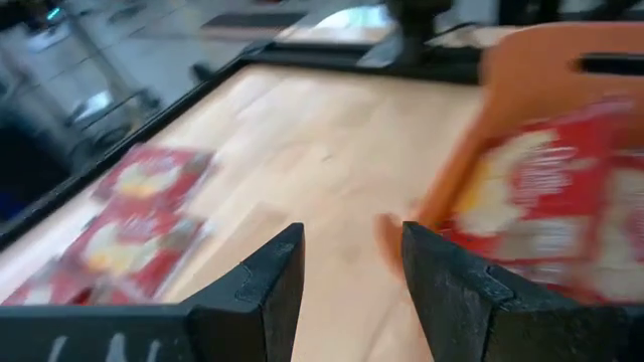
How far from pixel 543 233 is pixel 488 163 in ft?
0.342

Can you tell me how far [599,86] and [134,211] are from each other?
1.640 feet

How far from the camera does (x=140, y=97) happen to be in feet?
9.000

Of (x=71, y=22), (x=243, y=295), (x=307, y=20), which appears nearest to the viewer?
(x=243, y=295)

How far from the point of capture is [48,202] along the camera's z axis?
475mm

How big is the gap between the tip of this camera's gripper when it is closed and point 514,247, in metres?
0.148

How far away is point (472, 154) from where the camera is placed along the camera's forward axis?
28.9 centimetres

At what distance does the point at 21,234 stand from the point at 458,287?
600 millimetres

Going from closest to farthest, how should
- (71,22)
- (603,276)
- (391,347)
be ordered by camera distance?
1. (603,276)
2. (391,347)
3. (71,22)

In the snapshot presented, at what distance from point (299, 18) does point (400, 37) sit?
3221mm

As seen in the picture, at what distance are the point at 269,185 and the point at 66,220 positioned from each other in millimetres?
305

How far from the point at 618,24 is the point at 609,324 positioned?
1.037 ft

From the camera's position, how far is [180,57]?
130.97 inches

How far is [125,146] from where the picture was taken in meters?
0.537

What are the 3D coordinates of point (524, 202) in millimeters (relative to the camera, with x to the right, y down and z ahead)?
(140, 13, 227)

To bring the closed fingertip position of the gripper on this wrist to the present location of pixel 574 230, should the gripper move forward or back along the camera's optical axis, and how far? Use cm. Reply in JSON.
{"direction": "forward", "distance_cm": 8.4}

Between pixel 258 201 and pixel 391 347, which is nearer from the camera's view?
pixel 391 347

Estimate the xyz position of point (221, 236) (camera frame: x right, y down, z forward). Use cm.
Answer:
(-11.3, 5.8, 35.9)

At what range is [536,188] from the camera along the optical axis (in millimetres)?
229

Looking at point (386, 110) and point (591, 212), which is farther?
point (386, 110)

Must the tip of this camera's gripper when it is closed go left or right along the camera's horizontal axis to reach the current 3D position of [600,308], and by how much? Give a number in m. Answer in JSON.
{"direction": "right", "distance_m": 0.023}

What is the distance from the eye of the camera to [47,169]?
2.072 m

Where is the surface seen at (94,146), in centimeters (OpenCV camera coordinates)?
(-175.0, -28.7, 245.3)

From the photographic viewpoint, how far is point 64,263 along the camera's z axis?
14.41 inches

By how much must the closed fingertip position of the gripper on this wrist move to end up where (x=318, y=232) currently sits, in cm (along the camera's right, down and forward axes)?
(-1.6, 3.0, 22.2)

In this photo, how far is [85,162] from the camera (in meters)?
2.339
